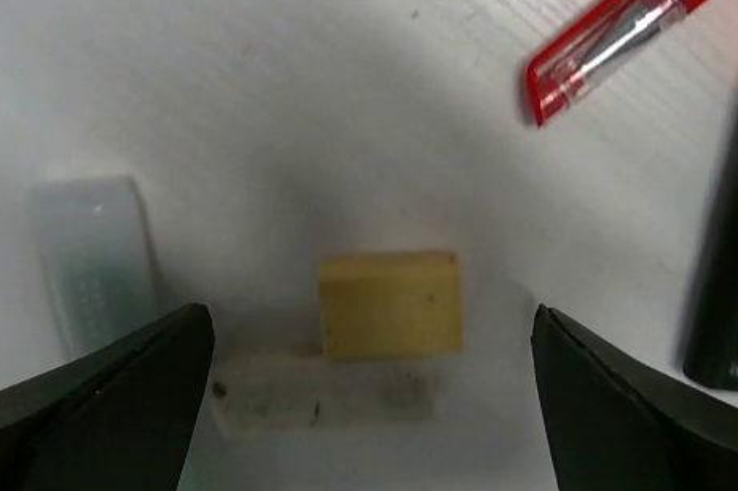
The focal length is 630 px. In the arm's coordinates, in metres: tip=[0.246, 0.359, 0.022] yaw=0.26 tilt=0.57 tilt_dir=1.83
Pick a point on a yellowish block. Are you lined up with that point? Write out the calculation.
Yellowish block: pixel (389, 305)
Spot straight below the gripper: (371, 322)
Error right in the image ≈ 0.005 m
Error up in the image ≈ 0.006 m
Image right, in the arm's axes = (cos(yaw), sin(yaw)) = (cos(0.26), sin(0.26)) = (0.966, 0.257)
Image up, in the arm's axes = (-sin(yaw), cos(yaw)) = (-0.257, 0.966)
Move = error right × image right + error up × image up = 0.005 × (0.966, 0.257) + 0.006 × (-0.257, 0.966) = (0.003, 0.007) m
New position = tip + move = (0.246, 0.359) + (0.003, 0.007) = (0.249, 0.366) m
Distance to move = √(0.003² + 0.007²) = 0.008 m
Lined up (within 0.02 m)? 0.008 < 0.02, so yes
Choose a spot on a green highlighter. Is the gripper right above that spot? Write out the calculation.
Green highlighter: pixel (91, 252)
Spot straight below the gripper: (371, 322)
Error right in the image ≈ -0.064 m
Error up in the image ≈ 0.018 m
Image right, in the arm's axes = (cos(yaw), sin(yaw)) = (cos(0.26), sin(0.26)) = (0.966, 0.257)
Image up, in the arm's axes = (-sin(yaw), cos(yaw)) = (-0.257, 0.966)
Move = error right × image right + error up × image up = -0.064 × (0.966, 0.257) + 0.018 × (-0.257, 0.966) = (-0.066, 0.001) m
New position = tip + move = (0.246, 0.359) + (-0.066, 0.001) = (0.180, 0.360) m
Distance to move = √((-0.066)² + 0.001²) = 0.066 m
Lined up (within 0.02 m)? 0.066 ≥ 0.02, so no
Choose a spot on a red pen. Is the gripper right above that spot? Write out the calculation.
Red pen: pixel (652, 13)
Spot straight below the gripper: (371, 322)
Error right in the image ≈ 0.057 m
Error up in the image ≈ 0.070 m
Image right, in the arm's axes = (cos(yaw), sin(yaw)) = (cos(0.26), sin(0.26)) = (0.966, 0.257)
Image up, in the arm's axes = (-sin(yaw), cos(yaw)) = (-0.257, 0.966)
Move = error right × image right + error up × image up = 0.057 × (0.966, 0.257) + 0.070 × (-0.257, 0.966) = (0.037, 0.082) m
New position = tip + move = (0.246, 0.359) + (0.037, 0.082) = (0.283, 0.441) m
Distance to move = √(0.037² + 0.082²) = 0.090 m
Lined up (within 0.02 m)? 0.090 ≥ 0.02, so no
